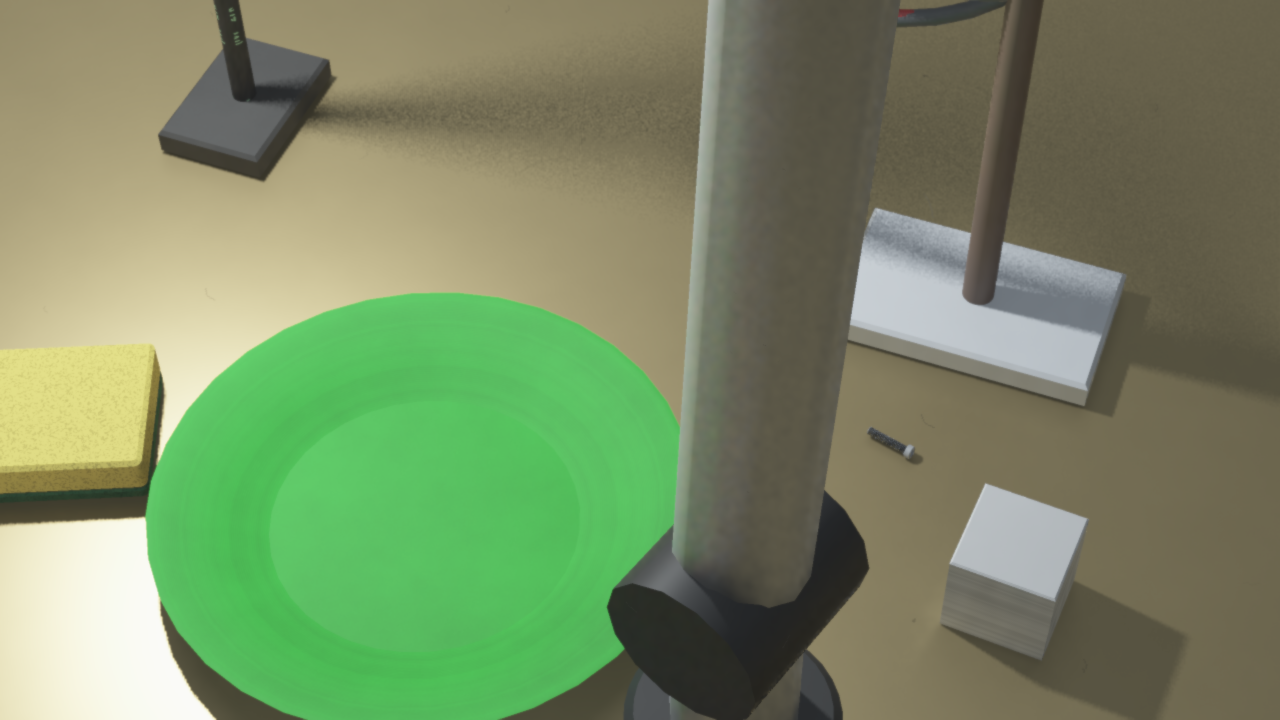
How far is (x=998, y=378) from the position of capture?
1040 millimetres

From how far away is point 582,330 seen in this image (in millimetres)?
1037

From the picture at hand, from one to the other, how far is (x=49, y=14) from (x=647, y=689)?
1.845 feet

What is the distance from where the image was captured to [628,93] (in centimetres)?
117.5

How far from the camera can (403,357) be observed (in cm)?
104.2

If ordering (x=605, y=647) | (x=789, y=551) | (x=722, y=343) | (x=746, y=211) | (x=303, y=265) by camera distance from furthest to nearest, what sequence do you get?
(x=303, y=265) → (x=605, y=647) → (x=789, y=551) → (x=722, y=343) → (x=746, y=211)

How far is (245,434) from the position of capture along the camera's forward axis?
1011 mm

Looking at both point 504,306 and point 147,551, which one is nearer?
point 147,551

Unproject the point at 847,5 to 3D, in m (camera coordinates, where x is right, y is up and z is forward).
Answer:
(0.053, 0.090, 0.567)

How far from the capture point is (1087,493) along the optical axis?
39.43 inches

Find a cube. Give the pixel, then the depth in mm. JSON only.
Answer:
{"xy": [1013, 571], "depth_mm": 919}

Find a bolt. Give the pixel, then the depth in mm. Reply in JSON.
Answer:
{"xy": [892, 442], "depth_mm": 1015}

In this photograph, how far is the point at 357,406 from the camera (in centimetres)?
103.1

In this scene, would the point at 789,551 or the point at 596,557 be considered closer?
the point at 789,551

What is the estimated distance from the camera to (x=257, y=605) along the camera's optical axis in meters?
0.955

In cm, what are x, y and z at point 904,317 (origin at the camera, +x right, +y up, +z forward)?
(12.5, 2.0, 105.1)

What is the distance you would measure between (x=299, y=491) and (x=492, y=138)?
0.801 feet

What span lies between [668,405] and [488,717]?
0.179 meters

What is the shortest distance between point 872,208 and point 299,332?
0.295 meters
